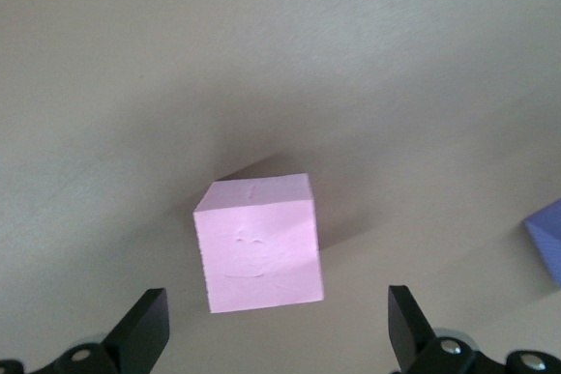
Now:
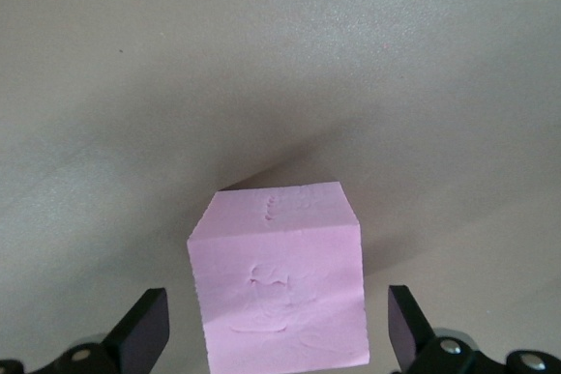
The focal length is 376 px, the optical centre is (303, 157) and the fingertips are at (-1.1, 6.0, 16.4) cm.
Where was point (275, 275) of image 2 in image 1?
[254, 236]
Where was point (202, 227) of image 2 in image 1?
[204, 203]
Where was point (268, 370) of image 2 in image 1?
[251, 305]
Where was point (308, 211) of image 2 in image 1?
[279, 192]
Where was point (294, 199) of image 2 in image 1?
[271, 185]
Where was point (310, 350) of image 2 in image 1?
[280, 290]
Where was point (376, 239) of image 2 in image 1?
[335, 217]
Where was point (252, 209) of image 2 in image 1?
[240, 192]
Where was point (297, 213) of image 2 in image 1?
[271, 193]
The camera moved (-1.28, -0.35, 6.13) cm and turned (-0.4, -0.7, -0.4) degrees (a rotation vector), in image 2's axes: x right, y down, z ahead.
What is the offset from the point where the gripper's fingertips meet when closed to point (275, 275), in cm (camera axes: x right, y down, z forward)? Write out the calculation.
Same point in image 1: (254, 236)
Lens distortion: small
Corrected for the turn = (254, 236) rotated by (0.4, 0.7, 0.4) degrees = (258, 233)
Disparity in y = 233 - 275 = -42 px
Pixels from centre = 233 - 157 = 76 px
Depth = (focal length * move down - pixels from centre * move ahead) / disparity = (376 * (-0.35) - 76 * 6.13) / (-42) = (-131.6 - 465.88) / (-42) = -597.48 / (-42) = 14.2 cm
Right of the camera = (x - centre x) * depth / focal length = (275 - 303) * 14.2 / 376 = -1.1 cm
Down from the camera = (y - centre y) * depth / focal length = (275 - 157) * 14.2 / 376 = 4.5 cm
From the fingertips = (right, down, depth) - fingertips = (-1.1, 4.5, 14.2) - (-1.1, 6.0, 16.4) = (0.0, -1.5, -2.2) cm
Would closing now pinch that exact spot? maybe
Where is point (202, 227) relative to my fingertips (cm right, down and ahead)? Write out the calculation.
Same point in image 1: (204, 203)
Lens distortion: small
Corrected for the turn = (204, 203) rotated by (0.4, 0.7, 0.4) degrees = (209, 200)
Disparity in y = 200 - 227 = -27 px
Pixels from centre = 200 - 157 = 43 px
Depth = (focal length * move down - pixels from centre * move ahead) / disparity = (376 * (-0.35) - 43 * 6.13) / (-27) = (-131.6 - 263.59) / (-27) = -395.19 / (-27) = 14.6 cm
Right of the camera = (x - centre x) * depth / focal length = (202 - 303) * 14.6 / 376 = -3.9 cm
Down from the camera = (y - centre y) * depth / focal length = (227 - 157) * 14.6 / 376 = 2.7 cm
From the fingertips = (right, down, depth) - fingertips = (-3.9, 2.7, 14.6) - (-1.1, 6.0, 16.4) = (-2.8, -3.3, -1.8) cm
Would closing now pinch that exact spot? no
